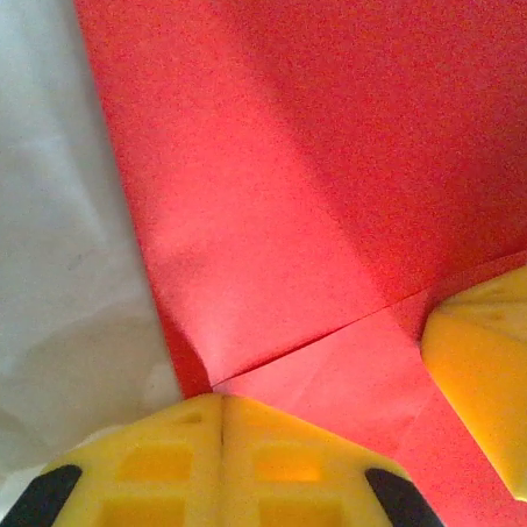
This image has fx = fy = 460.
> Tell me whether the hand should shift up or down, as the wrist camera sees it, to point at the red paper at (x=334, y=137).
up
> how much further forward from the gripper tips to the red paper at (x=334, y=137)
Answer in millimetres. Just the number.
11
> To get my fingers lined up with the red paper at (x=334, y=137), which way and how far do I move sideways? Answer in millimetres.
right: 19
